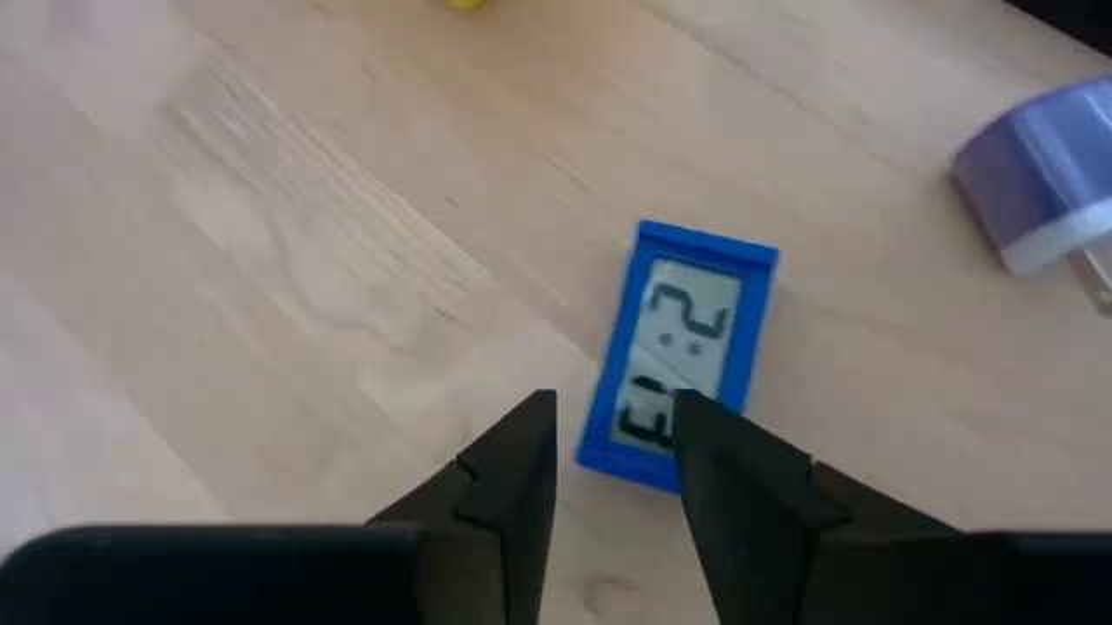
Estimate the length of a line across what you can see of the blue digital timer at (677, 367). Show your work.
True size ≈ 5.8 cm
Edges: (646, 483), (714, 235)
Size in the image = √((714 − 646)² + (483 − 235)²) = 257 px
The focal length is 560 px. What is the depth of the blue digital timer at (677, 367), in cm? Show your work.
Depth = focal length × true size / size in the image = 560 × 5.8 / 257 = 12.6 cm
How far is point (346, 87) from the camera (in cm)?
17.7
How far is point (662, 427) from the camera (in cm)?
12.3
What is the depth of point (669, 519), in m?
0.14
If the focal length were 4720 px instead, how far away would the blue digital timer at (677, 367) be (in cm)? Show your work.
Depth = focal length × true size / size in the image = 4720 × 5.8 / 257 = 106.5 cm
